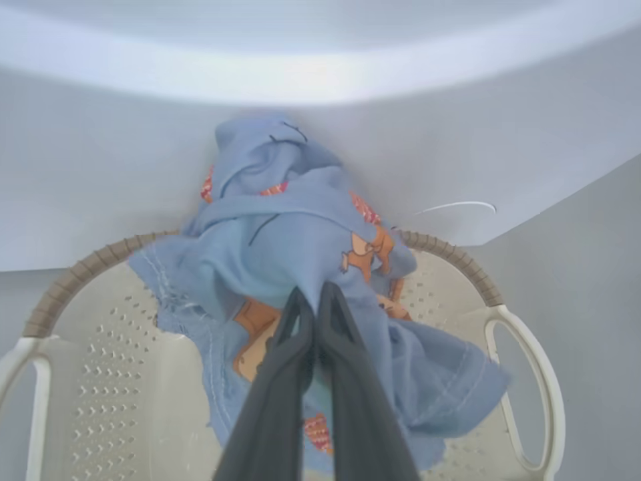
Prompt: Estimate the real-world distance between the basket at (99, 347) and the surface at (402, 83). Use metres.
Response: 0.236m

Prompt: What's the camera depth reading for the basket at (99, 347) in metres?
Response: 0.203m

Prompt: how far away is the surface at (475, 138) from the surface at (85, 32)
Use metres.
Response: 0.209m

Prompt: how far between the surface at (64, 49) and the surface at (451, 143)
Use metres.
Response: 0.204m

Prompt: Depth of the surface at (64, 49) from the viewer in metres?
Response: 0.128m

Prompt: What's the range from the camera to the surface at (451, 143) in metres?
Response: 0.210m

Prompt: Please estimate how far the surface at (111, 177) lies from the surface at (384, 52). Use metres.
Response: 0.163m

